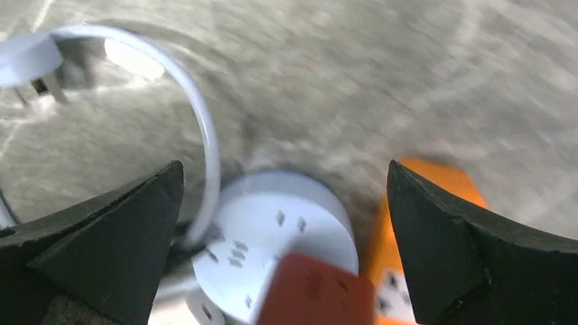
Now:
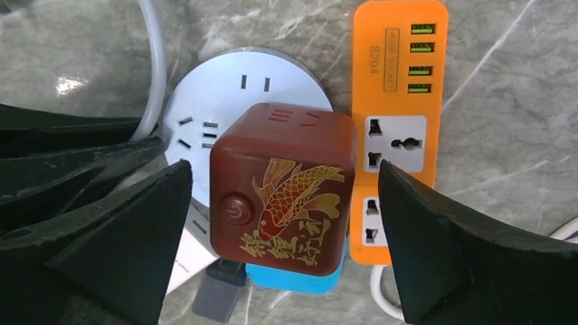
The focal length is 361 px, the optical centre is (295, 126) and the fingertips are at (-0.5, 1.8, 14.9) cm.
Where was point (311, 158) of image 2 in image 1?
out of view
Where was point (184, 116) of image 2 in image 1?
[220, 234]
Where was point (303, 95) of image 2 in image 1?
[334, 242]
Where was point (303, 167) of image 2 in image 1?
out of view
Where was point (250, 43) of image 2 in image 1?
[294, 169]
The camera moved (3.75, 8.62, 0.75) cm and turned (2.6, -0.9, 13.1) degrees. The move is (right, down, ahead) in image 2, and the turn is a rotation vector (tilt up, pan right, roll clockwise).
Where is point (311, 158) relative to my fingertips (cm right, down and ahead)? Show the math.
Same point in image 1: out of view, so can't triangulate
Depth by eye ≈ 13.2 cm
Right of the camera = (x - centre x) · depth / focal length = (311 - 295) · 13.2 / 361 = 0.6 cm
Down from the camera = (y - centre y) · depth / focal length = (158 - 126) · 13.2 / 361 = 1.2 cm
From the fingertips = (right, down, depth) - fingertips = (0.6, 1.2, 13.2) - (-0.5, 1.8, 14.9) = (1.1, -0.6, -1.7) cm
Between the fingers? maybe
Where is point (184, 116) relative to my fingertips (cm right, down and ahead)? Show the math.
Same point in image 1: (220, 234)
Lens distortion: small
Without the rotation = (220, 234) rotated by (-2.6, 0.9, -13.1) degrees = (253, 265)
Disparity in y = 265 - 116 = 149 px
Pixels from centre = 265 - 126 = 139 px
Depth = (focal length · move down - pixels from centre · move ahead) / disparity = (361 · 8.62 - 139 · 0.75) / 149 = (3111.82 - 104.25) / 149 = 3007.57 / 149 = 20.2 cm
Right of the camera = (x - centre x) · depth / focal length = (184 - 295) · 20.2 / 361 = -6.2 cm
Down from the camera = (y - centre y) · depth / focal length = (116 - 126) · 20.2 / 361 = -0.6 cm
From the fingertips = (right, down, depth) - fingertips = (-6.2, -0.6, 20.2) - (-0.5, 1.8, 14.9) = (-5.7, -2.4, 5.3) cm
Between the fingers? no
